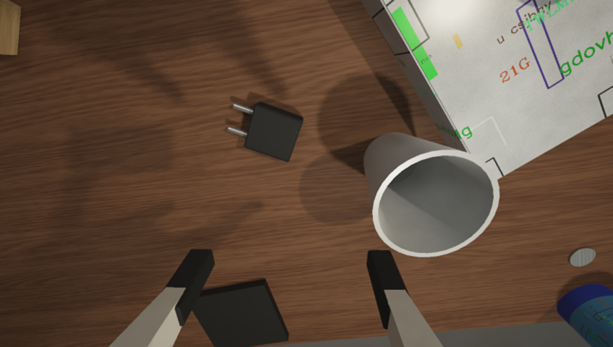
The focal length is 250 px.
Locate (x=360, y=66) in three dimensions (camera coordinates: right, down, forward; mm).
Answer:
(41, -80, 186)

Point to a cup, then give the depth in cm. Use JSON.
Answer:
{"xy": [427, 194], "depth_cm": 18.9}

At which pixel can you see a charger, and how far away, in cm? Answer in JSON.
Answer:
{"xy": [270, 130], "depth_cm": 18.7}

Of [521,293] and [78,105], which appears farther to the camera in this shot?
[521,293]

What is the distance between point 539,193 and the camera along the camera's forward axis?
224 mm

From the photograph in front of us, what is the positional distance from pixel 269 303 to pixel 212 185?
148 millimetres

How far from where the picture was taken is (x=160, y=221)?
0.24m

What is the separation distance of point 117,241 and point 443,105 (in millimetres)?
321

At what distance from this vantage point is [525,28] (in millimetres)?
145

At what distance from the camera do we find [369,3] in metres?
0.16

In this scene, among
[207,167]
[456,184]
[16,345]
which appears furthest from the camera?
[16,345]

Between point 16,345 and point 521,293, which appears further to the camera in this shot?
point 16,345

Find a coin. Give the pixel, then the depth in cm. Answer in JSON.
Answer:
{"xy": [582, 256], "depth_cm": 24.8}

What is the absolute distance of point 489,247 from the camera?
0.25m

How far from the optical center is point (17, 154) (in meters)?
0.22

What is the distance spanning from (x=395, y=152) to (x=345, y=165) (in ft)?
0.23

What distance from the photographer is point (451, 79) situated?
0.513ft

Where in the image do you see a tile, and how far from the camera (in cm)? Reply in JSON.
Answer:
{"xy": [241, 315], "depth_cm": 28.1}

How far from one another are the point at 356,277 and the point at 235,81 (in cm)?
22.6

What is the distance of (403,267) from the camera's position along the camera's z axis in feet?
0.85

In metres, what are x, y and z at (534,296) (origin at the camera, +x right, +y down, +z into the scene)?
(0.251, 0.135, 0.272)
